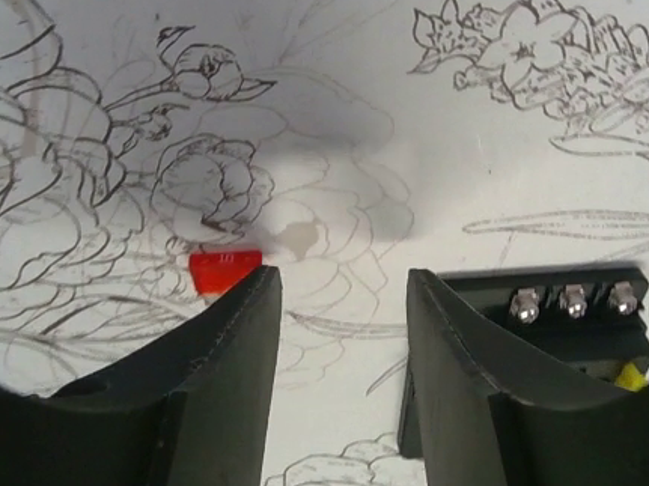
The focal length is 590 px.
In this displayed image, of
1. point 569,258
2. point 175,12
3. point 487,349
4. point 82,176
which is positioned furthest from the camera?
point 569,258

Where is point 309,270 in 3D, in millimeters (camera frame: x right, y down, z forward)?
(-4, 7, 164)

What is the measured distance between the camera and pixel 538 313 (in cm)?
17.1

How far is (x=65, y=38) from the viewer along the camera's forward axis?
11.8 centimetres

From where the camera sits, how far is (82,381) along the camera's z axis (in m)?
0.081

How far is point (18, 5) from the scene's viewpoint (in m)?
0.114

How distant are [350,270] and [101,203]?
6.7 centimetres

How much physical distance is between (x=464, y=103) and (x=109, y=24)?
3.11 inches

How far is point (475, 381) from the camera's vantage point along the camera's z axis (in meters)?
0.077

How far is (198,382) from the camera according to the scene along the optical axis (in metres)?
0.081

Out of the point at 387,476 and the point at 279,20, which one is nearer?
the point at 279,20

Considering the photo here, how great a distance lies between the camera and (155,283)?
162mm

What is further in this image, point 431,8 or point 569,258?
point 569,258

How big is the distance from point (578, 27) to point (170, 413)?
0.115 meters

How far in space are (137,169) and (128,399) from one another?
80 millimetres

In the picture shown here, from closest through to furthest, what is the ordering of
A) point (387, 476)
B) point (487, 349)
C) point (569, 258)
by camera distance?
point (487, 349), point (569, 258), point (387, 476)

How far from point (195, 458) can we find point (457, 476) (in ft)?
0.119

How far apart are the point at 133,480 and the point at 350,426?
6.34 inches

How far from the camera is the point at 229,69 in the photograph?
12.6 centimetres

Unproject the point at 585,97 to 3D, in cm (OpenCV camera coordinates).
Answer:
(6.3, -3.5, 13.7)

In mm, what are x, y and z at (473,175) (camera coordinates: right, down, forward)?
(38, -17, 149)

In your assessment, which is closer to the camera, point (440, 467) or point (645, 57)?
point (440, 467)

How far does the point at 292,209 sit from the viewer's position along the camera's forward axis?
0.494ft
